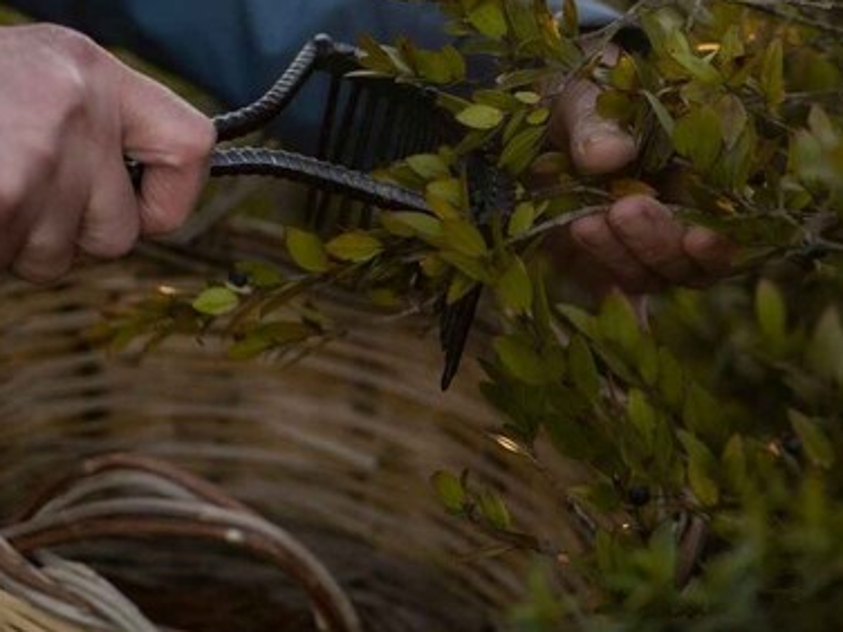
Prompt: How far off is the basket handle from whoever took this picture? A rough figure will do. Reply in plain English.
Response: The distance from the camera to the basket handle is 103 centimeters.

